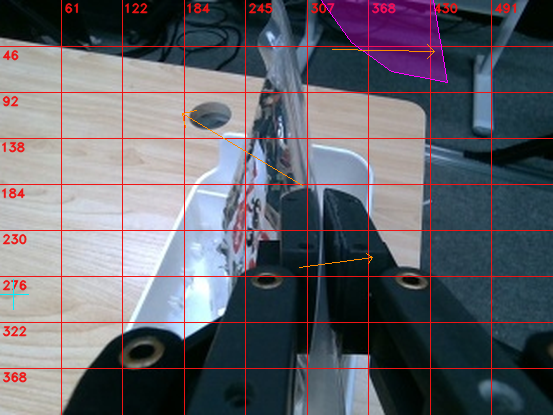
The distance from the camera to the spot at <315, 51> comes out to 161 cm.
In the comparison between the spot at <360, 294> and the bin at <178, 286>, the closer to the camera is the spot at <360, 294>.
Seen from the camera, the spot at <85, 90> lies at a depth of 48 cm.
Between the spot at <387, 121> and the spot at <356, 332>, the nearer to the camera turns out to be the spot at <356, 332>.
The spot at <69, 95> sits 47 cm from the camera.
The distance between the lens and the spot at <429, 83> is 148 cm.
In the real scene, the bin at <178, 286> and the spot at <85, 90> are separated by 32 cm, point to point.
